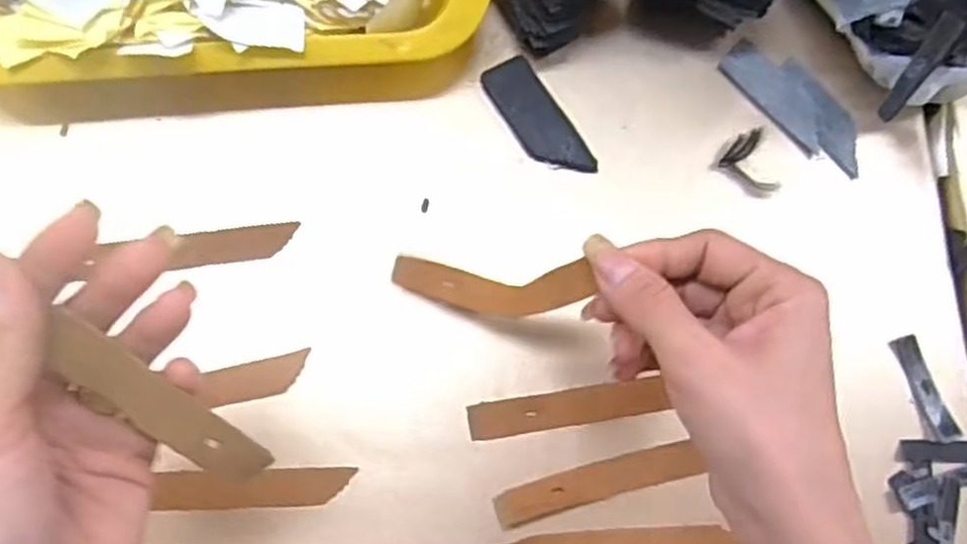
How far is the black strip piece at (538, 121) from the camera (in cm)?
38.0
